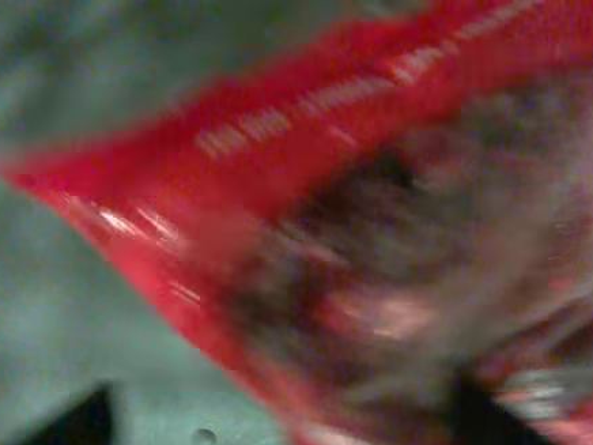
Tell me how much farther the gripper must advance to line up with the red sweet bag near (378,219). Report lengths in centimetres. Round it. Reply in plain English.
The along-axis distance from the fingertips to the red sweet bag near (378,219) works out to 3 cm.
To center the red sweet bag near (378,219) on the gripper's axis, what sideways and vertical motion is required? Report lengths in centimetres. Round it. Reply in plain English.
To line the gripper up with the red sweet bag near (378,219) in its own frame, it should move 2 cm right and 3 cm up.
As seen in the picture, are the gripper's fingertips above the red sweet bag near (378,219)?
No.
